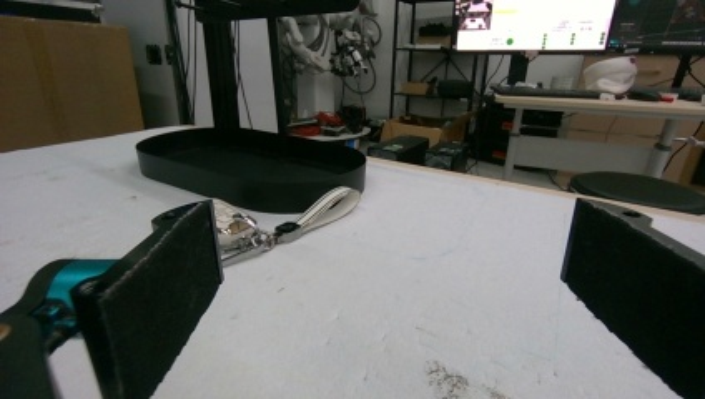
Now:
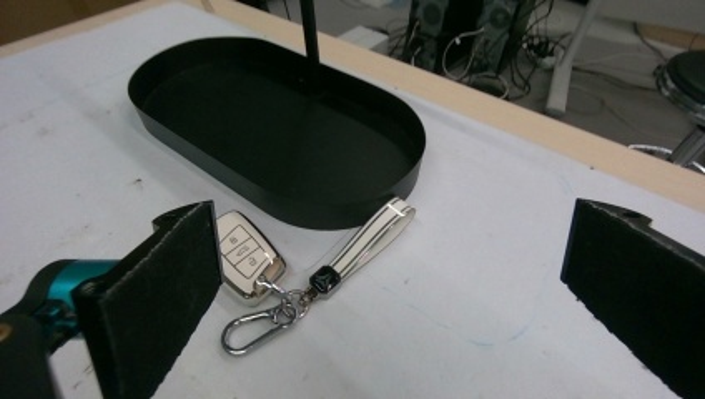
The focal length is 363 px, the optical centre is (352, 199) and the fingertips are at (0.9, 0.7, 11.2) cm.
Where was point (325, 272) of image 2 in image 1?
[288, 224]
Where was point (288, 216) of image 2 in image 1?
[259, 206]
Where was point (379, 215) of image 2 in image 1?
[330, 193]
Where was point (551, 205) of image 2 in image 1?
[467, 199]
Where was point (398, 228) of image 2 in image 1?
[346, 207]
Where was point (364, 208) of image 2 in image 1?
[318, 193]
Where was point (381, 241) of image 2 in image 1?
[333, 211]
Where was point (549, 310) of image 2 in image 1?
[470, 241]
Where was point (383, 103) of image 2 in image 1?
[334, 155]
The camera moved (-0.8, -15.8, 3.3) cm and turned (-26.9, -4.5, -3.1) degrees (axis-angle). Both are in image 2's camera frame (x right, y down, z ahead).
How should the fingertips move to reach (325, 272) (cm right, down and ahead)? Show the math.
Match in image 1: (288, 224)
Lens distortion: small
Corrected for the turn = (288, 224) rotated by (26.9, 4.5, 3.1) degrees = (317, 43)
Parallax in y = 43 - 272 = -229 px
Pixels from centre = 43 - 199 = -156 px
Depth = (focal length * move down - pixels from centre * move ahead) / parallax = (363 * (-15.8) - (-156) * 3.3) / (-229) = (-5735.4 - (-514.8)) / (-229) = -5220.6 / (-229) = 22.8 cm
Right of the camera = (x - centre x) * depth / focal length = (325 - 352) * 22.8 / 363 = -1.7 cm
Down from the camera = (y - centre y) * depth / focal length = (272 - 199) * 22.8 / 363 = 4.6 cm
Offset = (right, down, depth) - fingertips = (-1.7, 4.6, 22.8) - (0.9, 0.7, 11.2) = (-2.6, 3.9, 11.6) cm
Between the fingers? no
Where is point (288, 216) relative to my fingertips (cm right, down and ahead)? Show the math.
Match in image 1: (259, 206)
Lens distortion: small
Corrected for the turn = (259, 206) rotated by (26.9, 4.5, 3.1) degrees = (285, 20)
Parallax in y = 20 - 216 = -196 px
Pixels from centre = 20 - 199 = -179 px
Depth = (focal length * move down - pixels from centre * move ahead) / parallax = (363 * (-15.8) - (-179) * 3.3) / (-196) = (-5735.4 - (-590.7)) / (-196) = -5144.7 / (-196) = 26.2 cm
Right of the camera = (x - centre x) * depth / focal length = (288 - 352) * 26.2 / 363 = -4.6 cm
Down from the camera = (y - centre y) * depth / focal length = (216 - 199) * 26.2 / 363 = 1.2 cm
Offset = (right, down, depth) - fingertips = (-4.6, 1.2, 26.2) - (0.9, 0.7, 11.2) = (-5.5, 0.5, 15.0) cm
Between the fingers? no
